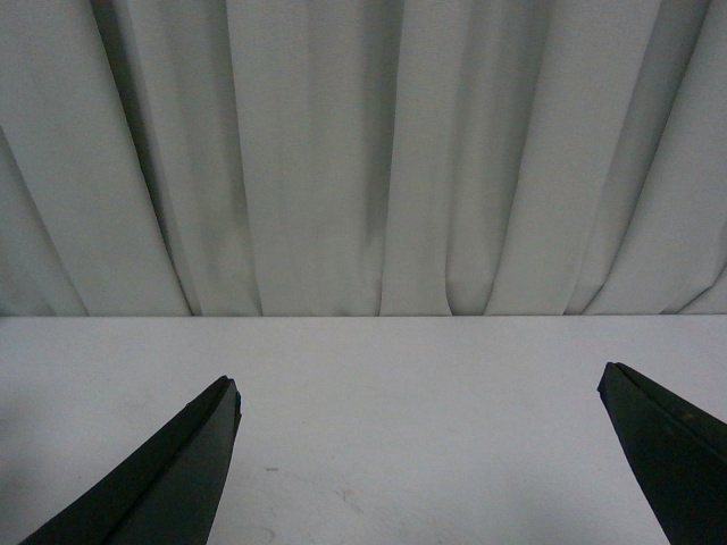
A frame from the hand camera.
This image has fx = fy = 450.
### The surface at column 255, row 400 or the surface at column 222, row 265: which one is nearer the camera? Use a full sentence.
The nearer to the camera, of the surface at column 255, row 400 and the surface at column 222, row 265, is the surface at column 255, row 400.

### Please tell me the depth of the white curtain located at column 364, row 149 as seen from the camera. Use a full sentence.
The picture puts the white curtain located at column 364, row 149 at a depth of 436mm.

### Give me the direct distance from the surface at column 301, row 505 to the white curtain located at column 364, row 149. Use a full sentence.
The distance separating the surface at column 301, row 505 and the white curtain located at column 364, row 149 is roughly 319mm.

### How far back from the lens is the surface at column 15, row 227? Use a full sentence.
The scene depth at the surface at column 15, row 227 is 493mm.

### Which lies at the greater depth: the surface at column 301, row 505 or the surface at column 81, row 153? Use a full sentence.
Out of the surface at column 301, row 505 and the surface at column 81, row 153, the one further from the camera is the surface at column 81, row 153.

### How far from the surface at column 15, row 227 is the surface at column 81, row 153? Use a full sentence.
From the surface at column 81, row 153 to the surface at column 15, row 227 it is 142mm.

